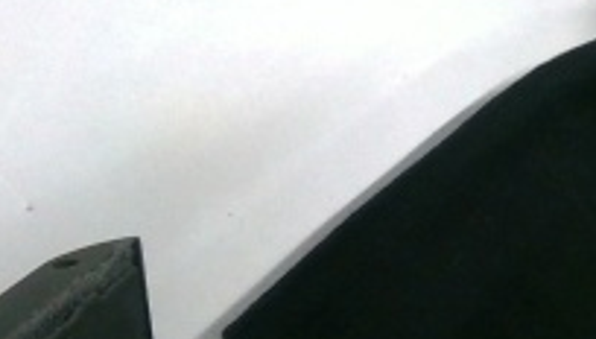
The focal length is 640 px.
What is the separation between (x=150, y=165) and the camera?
158 mm

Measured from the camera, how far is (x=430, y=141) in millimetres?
174

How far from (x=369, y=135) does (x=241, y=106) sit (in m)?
0.034

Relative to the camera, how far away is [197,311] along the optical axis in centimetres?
14.0

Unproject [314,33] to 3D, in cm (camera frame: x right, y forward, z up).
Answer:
(0.5, 18.9, 3.9)

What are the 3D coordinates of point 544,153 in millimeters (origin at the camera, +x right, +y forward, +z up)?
(68, 167, 5)

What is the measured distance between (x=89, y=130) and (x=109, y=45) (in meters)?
0.027

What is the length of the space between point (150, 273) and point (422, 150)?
77mm

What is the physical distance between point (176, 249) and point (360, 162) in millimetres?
52

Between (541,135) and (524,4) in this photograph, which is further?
(524,4)

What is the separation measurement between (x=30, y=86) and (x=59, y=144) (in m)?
0.019

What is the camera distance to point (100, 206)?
5.95 inches

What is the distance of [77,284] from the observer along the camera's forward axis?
79 mm

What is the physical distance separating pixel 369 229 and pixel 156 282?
49mm

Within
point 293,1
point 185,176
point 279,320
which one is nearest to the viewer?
point 279,320

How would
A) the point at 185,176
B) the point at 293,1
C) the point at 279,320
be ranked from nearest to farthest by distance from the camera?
the point at 279,320 < the point at 185,176 < the point at 293,1

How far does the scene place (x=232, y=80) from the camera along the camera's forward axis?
17.5 centimetres

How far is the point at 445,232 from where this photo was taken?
0.152 metres

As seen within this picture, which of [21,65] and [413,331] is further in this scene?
[21,65]

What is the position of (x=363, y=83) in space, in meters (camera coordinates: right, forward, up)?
(0.019, 0.182, 0.024)

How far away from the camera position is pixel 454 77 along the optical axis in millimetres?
188

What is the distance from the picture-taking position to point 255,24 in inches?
7.38
